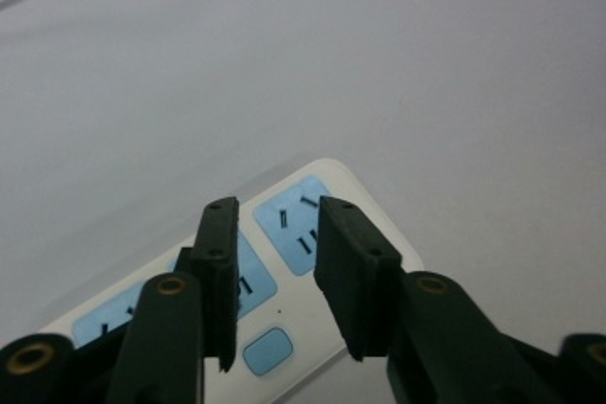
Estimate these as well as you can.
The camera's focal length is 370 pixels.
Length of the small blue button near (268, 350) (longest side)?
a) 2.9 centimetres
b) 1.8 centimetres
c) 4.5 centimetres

b

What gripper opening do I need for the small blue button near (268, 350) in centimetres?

1.2 centimetres

